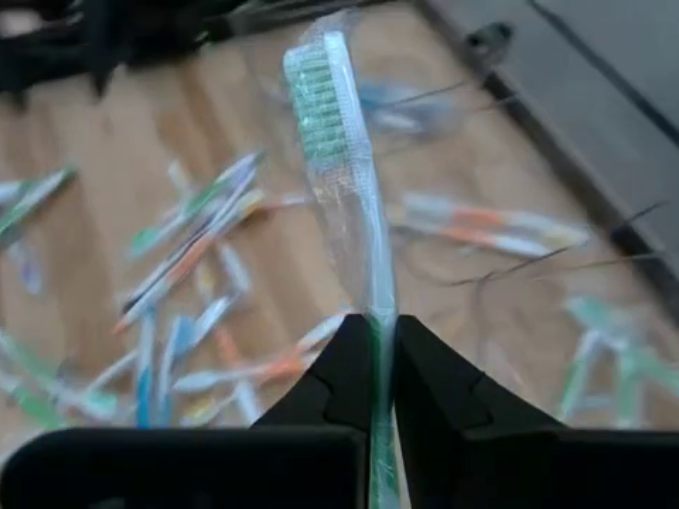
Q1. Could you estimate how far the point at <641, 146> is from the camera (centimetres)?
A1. roughly 57.6 centimetres

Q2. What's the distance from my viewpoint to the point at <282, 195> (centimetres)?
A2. roughly 48.9 centimetres

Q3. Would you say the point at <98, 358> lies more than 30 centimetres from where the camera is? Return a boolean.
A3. true

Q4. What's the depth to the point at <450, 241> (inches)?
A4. roughly 18.6 inches

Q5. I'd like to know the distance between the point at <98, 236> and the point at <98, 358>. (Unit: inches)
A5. roughly 4.9 inches

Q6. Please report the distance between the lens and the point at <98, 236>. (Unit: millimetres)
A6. roughly 449 millimetres

